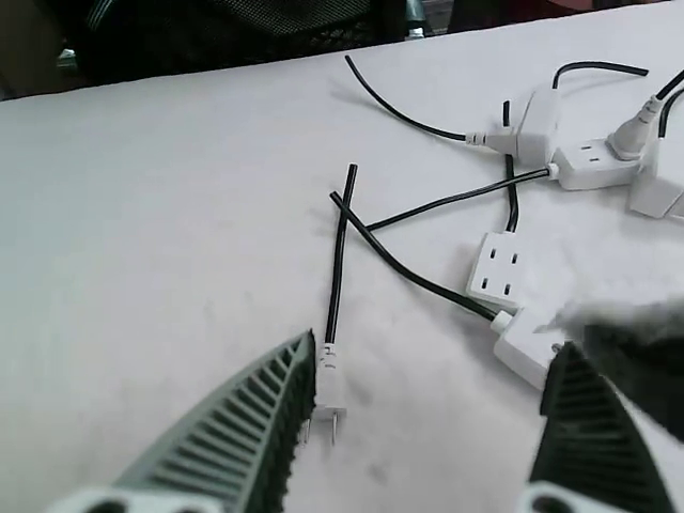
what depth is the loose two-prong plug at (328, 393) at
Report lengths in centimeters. 21.9 cm
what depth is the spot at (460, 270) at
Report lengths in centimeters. 25.5 cm
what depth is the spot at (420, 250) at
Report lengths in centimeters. 26.1 cm
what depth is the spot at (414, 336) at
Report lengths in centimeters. 23.6 cm
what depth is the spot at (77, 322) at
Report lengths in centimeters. 24.6 cm
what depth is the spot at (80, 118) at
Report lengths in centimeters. 32.7 cm
